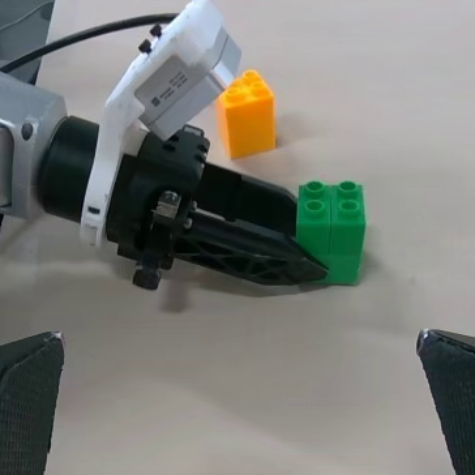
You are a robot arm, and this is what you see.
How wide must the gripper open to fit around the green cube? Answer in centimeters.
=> From the image, the width of the green cube is estimated at 2.9 centimeters.
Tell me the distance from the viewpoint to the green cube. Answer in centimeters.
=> In this image, the depth of the green cube is roughly 22.4 centimeters.
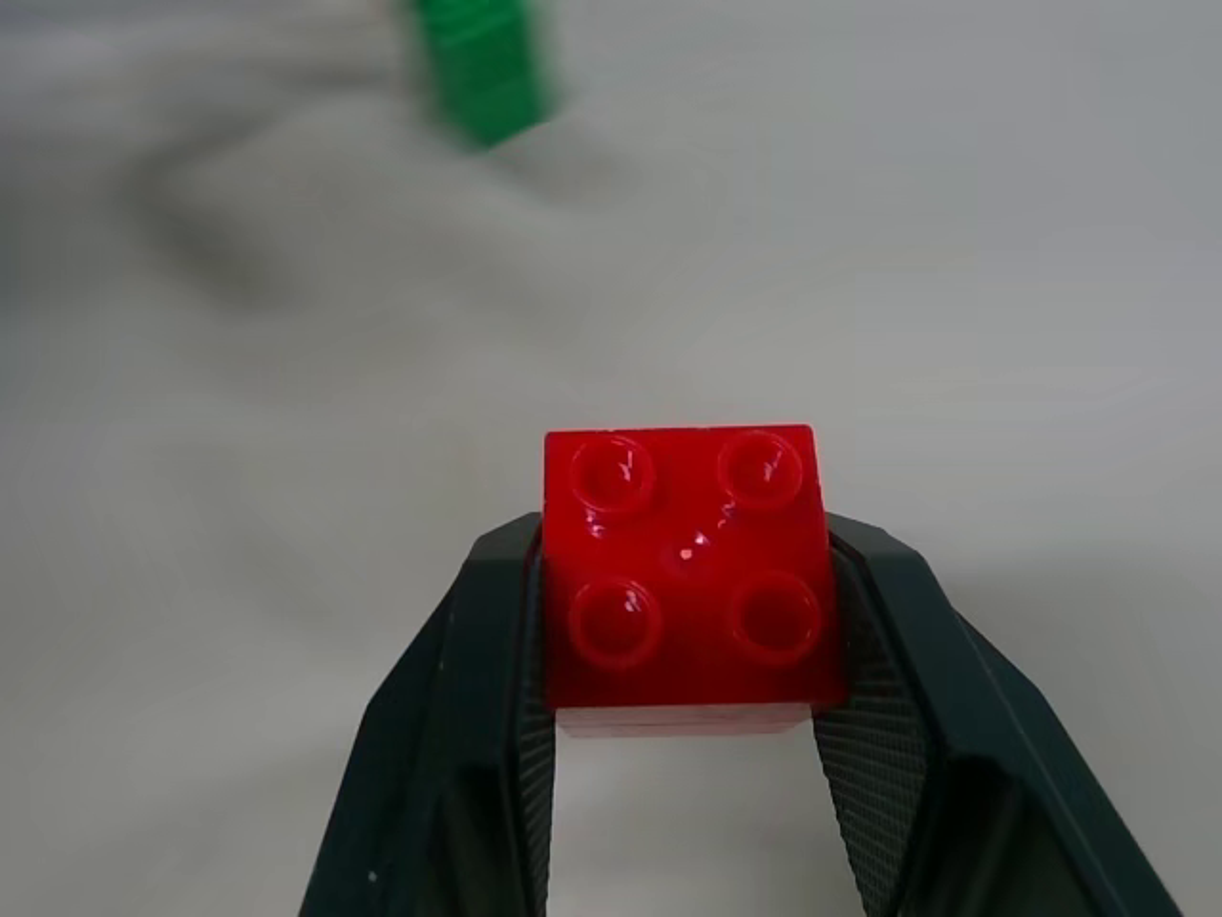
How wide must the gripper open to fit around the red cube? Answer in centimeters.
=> From the image, the width of the red cube is estimated at 3.0 centimeters.
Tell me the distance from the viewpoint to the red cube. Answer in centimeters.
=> In this image, the depth of the red cube is roughly 7.9 centimeters.
